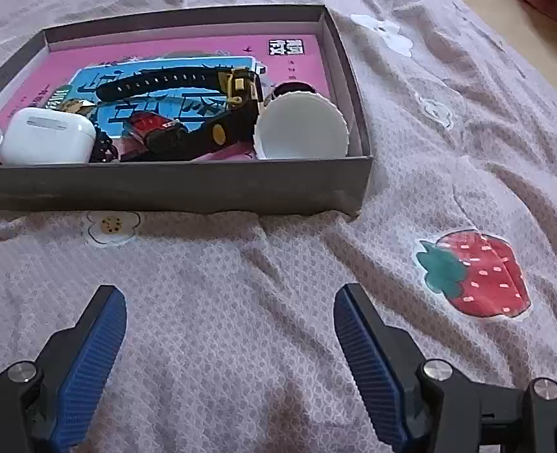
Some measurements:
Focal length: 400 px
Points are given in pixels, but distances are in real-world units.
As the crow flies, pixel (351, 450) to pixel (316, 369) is thirty-nine millimetres.
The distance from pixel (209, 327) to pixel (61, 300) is eighty millimetres.
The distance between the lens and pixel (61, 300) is one hundred eighty-two millimetres.
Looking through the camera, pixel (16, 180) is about one hundred ninety-nine millimetres away.
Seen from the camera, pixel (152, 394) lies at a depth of one hundred fifty-four millimetres.
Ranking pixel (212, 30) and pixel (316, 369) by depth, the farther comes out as pixel (212, 30).
